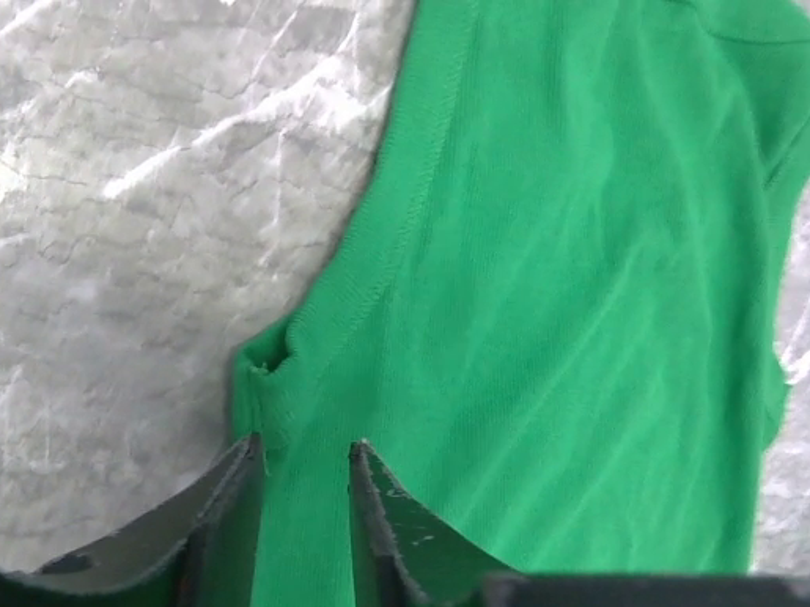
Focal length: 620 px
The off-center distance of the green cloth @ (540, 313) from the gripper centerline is 9 centimetres right.
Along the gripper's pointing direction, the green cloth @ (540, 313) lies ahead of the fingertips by 10 centimetres.
